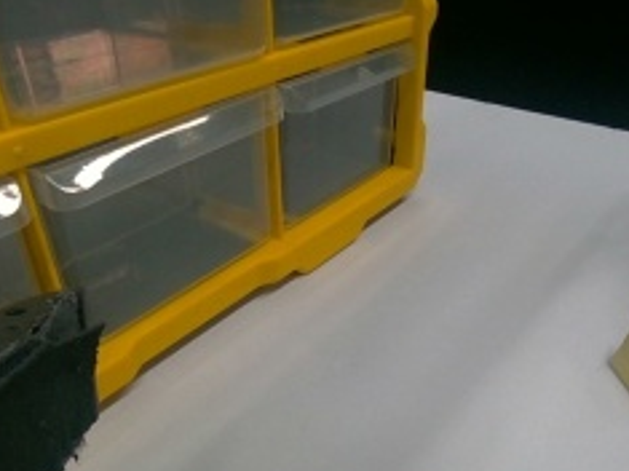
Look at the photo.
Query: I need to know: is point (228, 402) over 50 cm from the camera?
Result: no
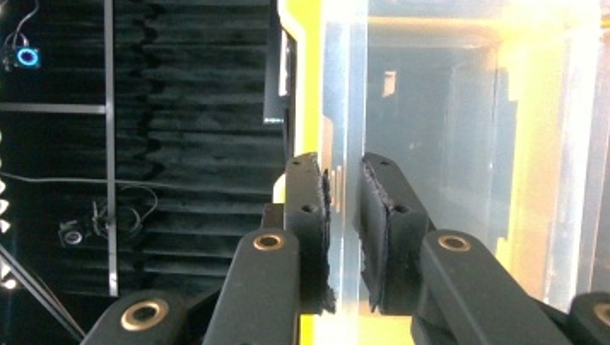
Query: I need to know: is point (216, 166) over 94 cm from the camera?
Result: yes
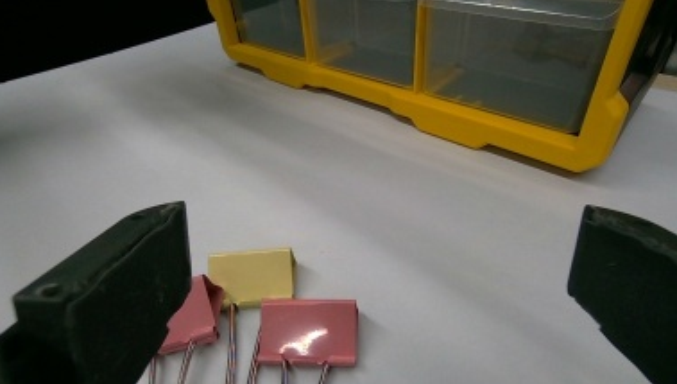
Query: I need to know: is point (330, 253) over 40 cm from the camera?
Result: no
